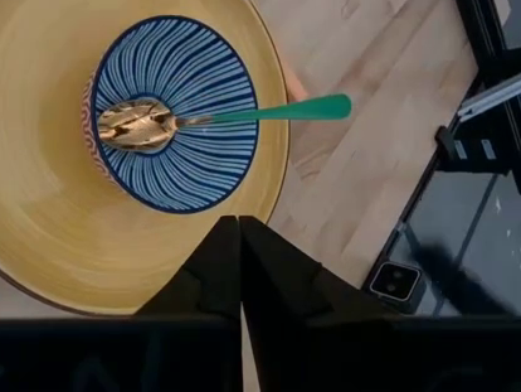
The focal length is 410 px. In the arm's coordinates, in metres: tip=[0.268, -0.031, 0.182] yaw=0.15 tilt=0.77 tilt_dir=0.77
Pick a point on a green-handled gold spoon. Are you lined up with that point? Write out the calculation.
Green-handled gold spoon: pixel (137, 125)
Going straight down, the gripper lands at: (39, 215)
Gap right in the image ≈ 0.059 m
Gap up in the image ≈ 0.060 m
Image right, in the arm's axes = (cos(yaw), sin(yaw)) = (cos(0.15), sin(0.15)) = (0.989, 0.149)
Image up, in the arm's axes = (-sin(yaw), cos(yaw)) = (-0.149, 0.989)
Move = gap right * image right + gap up * image up = 0.059 * (0.989, 0.149) + 0.060 * (-0.149, 0.989) = (0.049, 0.068) m
New position = tip + move = (0.268, -0.031) + (0.049, 0.068) = (0.317, 0.037) m
Length of the move = sqrt(0.049^2 + 0.068^2) = 0.084 m
Lined up (within 0.02 m)? 0.084 >= 0.02, so no
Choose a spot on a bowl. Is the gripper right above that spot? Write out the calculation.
Bowl: pixel (170, 63)
Going straight down, the gripper lands at: (39, 215)
Gap right in the image ≈ 0.074 m
Gap up in the image ≈ 0.102 m
Image right, in the arm's axes = (cos(yaw), sin(yaw)) = (cos(0.15), sin(0.15)) = (0.989, 0.149)
Image up, in the arm's axes = (-sin(yaw), cos(yaw)) = (-0.149, 0.989)
Move = gap right * image right + gap up * image up = 0.074 * (0.989, 0.149) + 0.102 * (-0.149, 0.989) = (0.058, 0.112) m
New position = tip + move = (0.268, -0.031) + (0.058, 0.112) = (0.326, 0.081) m
Length of the move = sqrt(0.058^2 + 0.112^2) = 0.126 m
Lined up (within 0.02 m)? 0.126 >= 0.02, so no
